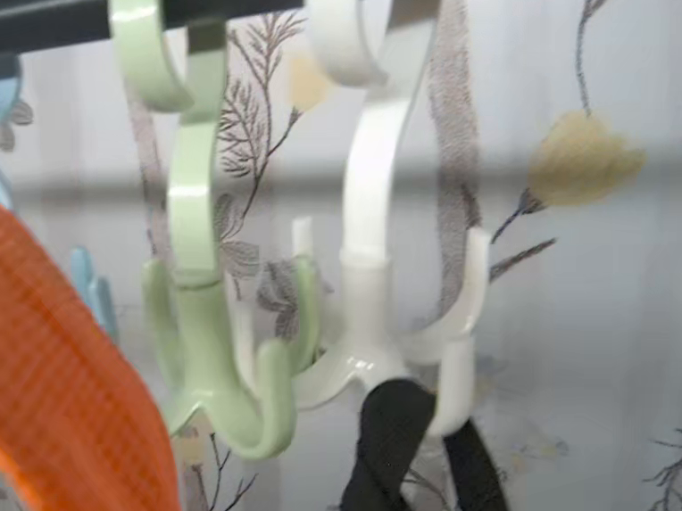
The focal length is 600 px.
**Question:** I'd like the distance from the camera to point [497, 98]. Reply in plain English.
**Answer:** The distance from the camera to point [497, 98] is 54.8 cm.

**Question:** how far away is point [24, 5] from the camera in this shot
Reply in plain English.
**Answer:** The estimated depth of point [24, 5] from the camera is 16.1 cm.

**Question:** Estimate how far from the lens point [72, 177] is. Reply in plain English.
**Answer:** Looking through the camera, point [72, 177] is about 61.7 cm away.

